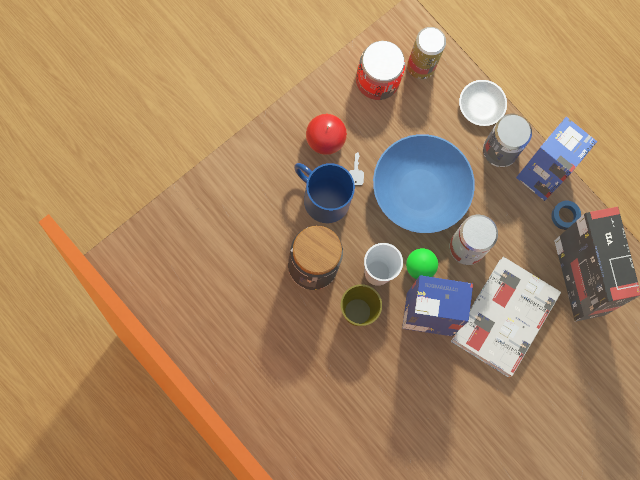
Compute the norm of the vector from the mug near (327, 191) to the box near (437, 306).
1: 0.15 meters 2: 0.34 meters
2
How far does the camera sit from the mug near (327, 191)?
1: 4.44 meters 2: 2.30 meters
2
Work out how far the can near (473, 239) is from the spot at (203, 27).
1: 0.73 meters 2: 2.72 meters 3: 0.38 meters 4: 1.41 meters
4
